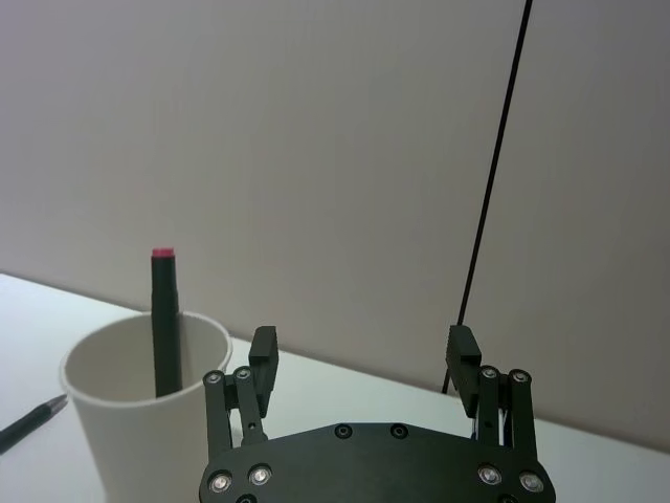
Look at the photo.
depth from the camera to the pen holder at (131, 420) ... 20 cm
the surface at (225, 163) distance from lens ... 38 cm
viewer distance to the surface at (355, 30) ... 31 cm
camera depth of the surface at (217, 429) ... 13 cm
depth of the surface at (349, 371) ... 41 cm
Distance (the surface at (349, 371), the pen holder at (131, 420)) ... 24 cm
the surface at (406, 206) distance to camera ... 35 cm
